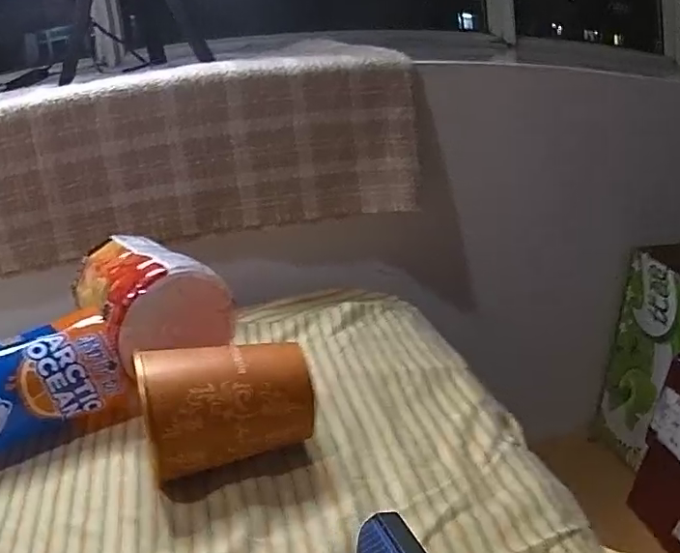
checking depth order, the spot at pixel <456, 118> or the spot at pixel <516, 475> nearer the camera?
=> the spot at pixel <516, 475>
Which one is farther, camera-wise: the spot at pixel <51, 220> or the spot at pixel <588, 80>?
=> the spot at pixel <588, 80>
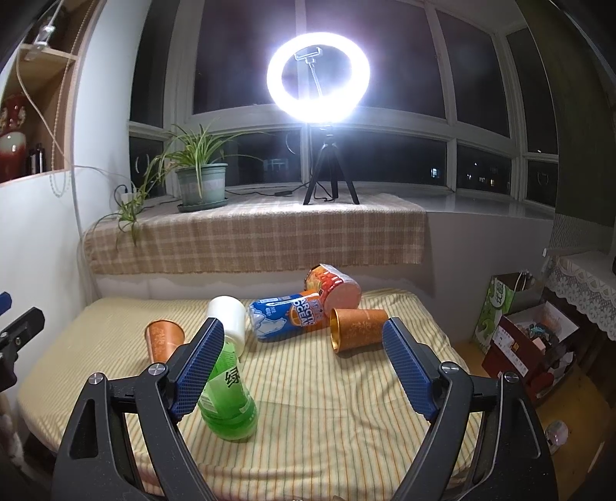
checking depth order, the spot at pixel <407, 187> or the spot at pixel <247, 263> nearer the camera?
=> the spot at pixel <247, 263>
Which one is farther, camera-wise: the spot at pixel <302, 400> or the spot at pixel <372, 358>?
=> the spot at pixel <372, 358>
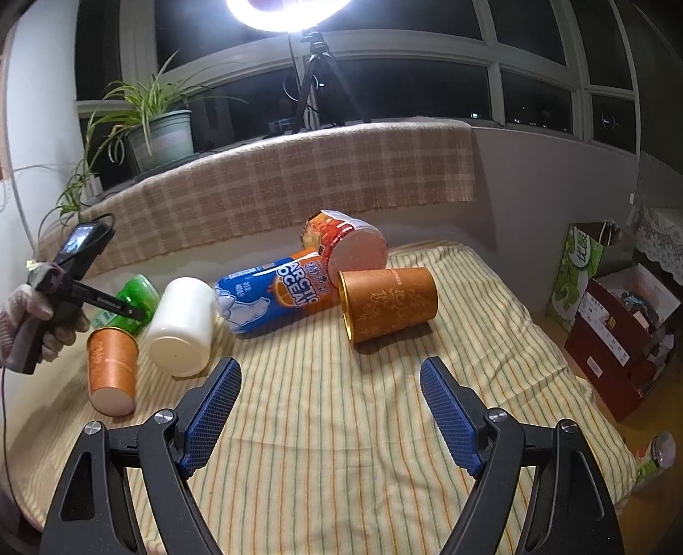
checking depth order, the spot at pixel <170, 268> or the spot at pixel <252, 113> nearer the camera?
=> the spot at pixel <170, 268>
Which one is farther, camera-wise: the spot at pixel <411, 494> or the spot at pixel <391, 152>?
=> the spot at pixel <391, 152>
